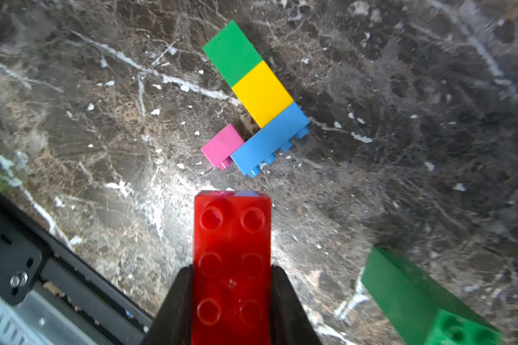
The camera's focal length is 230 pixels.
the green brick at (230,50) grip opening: 3.2 cm.
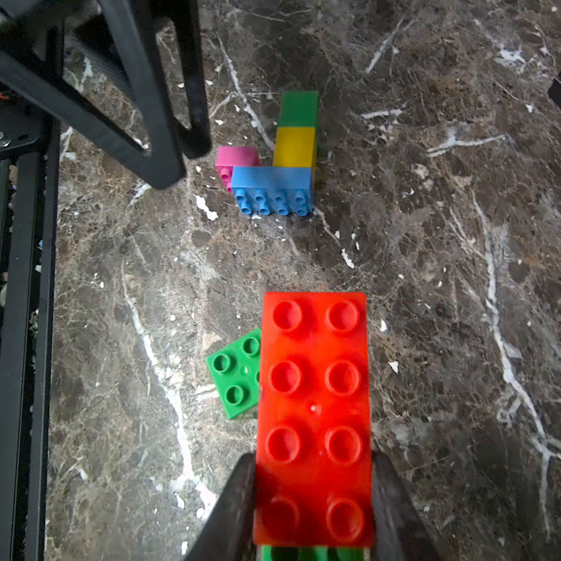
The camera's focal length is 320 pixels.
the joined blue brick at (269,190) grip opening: 3.6 cm.
